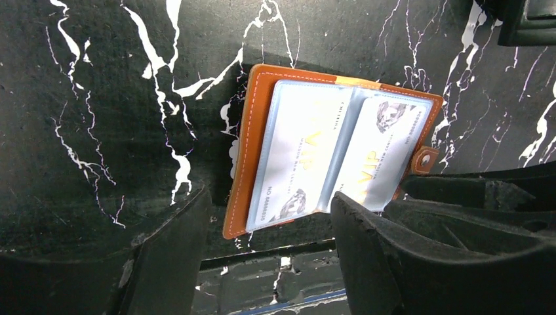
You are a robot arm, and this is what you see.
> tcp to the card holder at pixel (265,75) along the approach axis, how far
3.5 cm
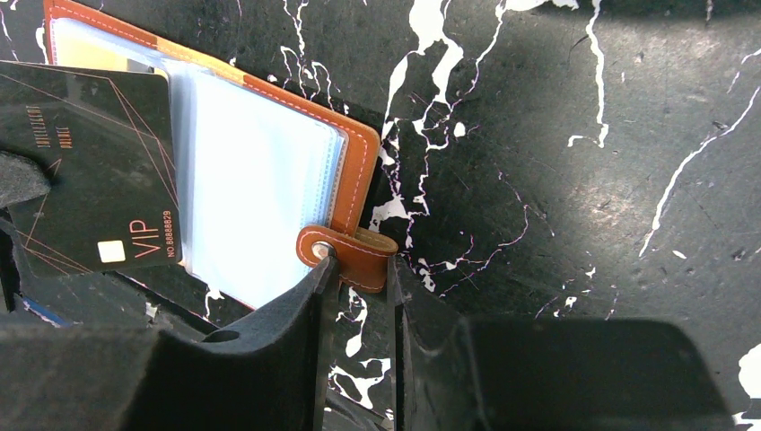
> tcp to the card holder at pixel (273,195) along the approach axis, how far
2.1 cm
